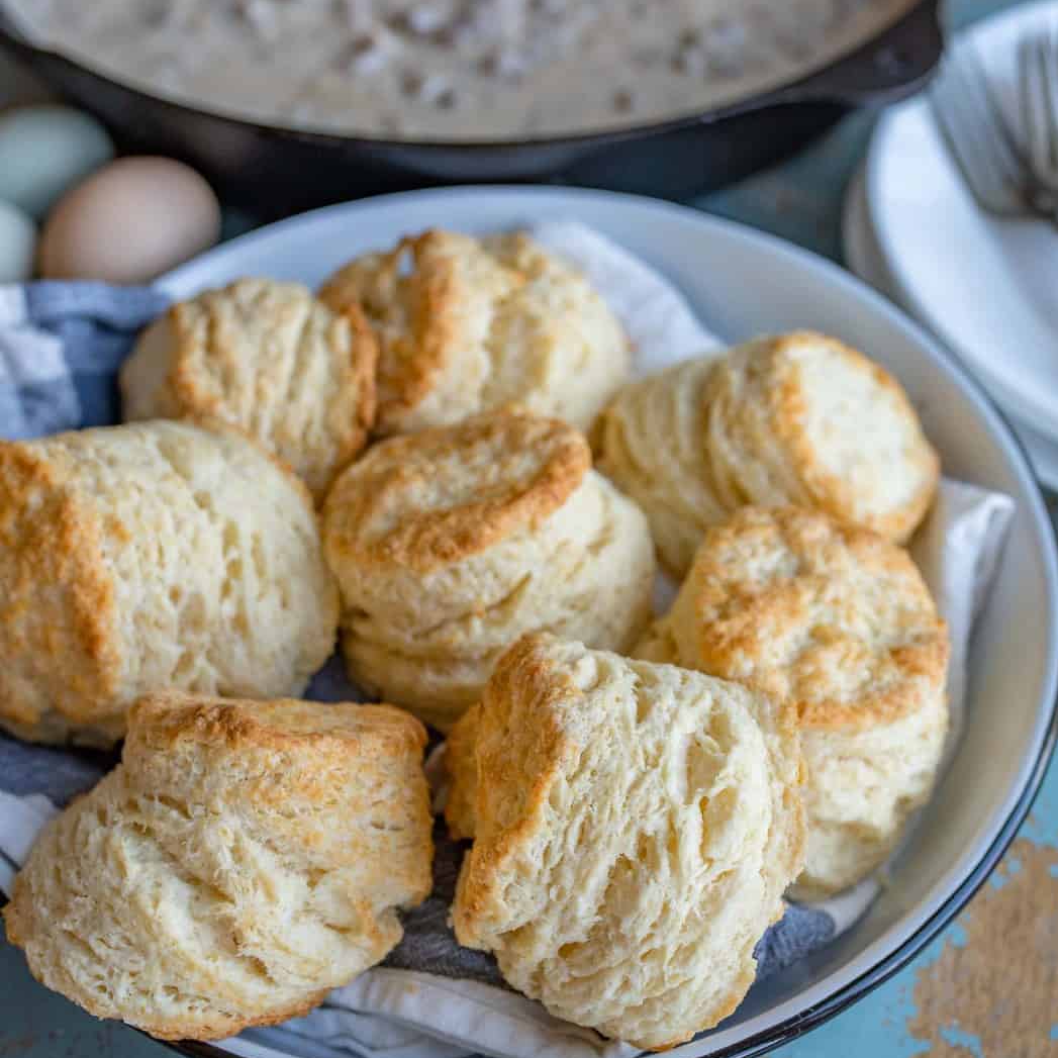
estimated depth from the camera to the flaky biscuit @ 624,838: 17.3 inches
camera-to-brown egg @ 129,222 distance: 23.6 inches
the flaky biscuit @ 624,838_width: 2.5 inches
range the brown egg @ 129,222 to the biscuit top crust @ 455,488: 5.8 inches
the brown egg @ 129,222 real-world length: 1.9 inches
